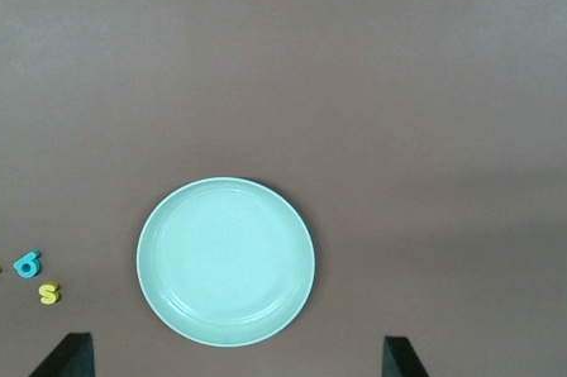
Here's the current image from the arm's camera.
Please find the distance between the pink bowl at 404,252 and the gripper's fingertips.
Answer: I can't tell, because I don't see any pink bowl.
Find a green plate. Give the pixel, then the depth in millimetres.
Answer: 224,262, 566mm
